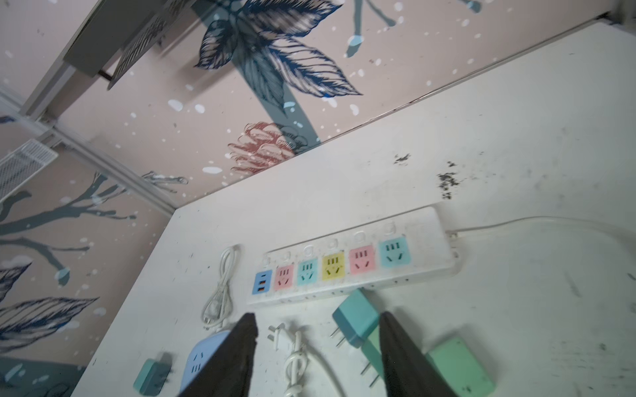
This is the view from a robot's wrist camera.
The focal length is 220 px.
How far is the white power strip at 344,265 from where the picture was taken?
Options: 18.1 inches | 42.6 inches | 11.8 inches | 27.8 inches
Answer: 11.8 inches
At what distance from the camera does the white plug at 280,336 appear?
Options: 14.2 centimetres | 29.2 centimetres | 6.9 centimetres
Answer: 29.2 centimetres
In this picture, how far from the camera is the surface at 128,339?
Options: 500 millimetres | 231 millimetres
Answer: 500 millimetres
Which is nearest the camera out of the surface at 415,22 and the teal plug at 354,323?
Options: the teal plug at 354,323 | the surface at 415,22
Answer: the teal plug at 354,323
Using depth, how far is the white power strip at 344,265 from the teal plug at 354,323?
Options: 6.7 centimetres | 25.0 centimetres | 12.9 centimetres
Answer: 6.7 centimetres
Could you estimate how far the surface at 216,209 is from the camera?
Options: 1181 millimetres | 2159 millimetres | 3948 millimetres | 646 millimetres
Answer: 646 millimetres
